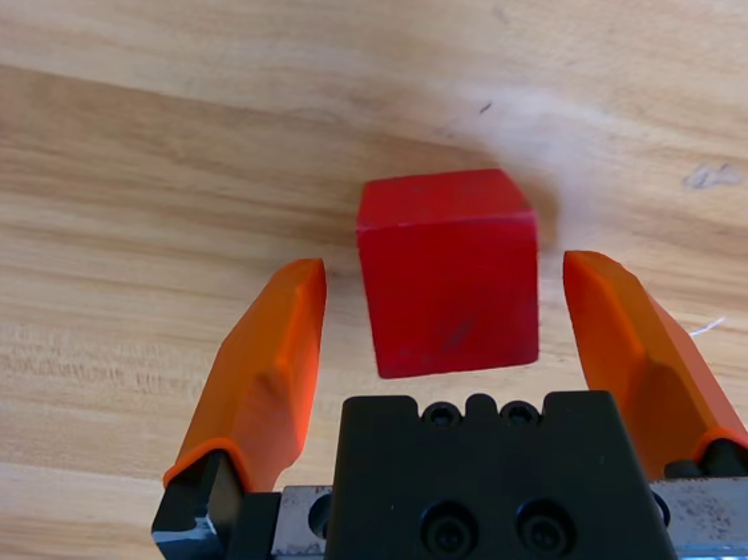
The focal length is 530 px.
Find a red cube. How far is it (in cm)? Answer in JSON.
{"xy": [448, 248], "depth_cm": 11.3}
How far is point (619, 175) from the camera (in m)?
0.152
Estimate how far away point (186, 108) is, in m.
0.141
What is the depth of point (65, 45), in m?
0.134
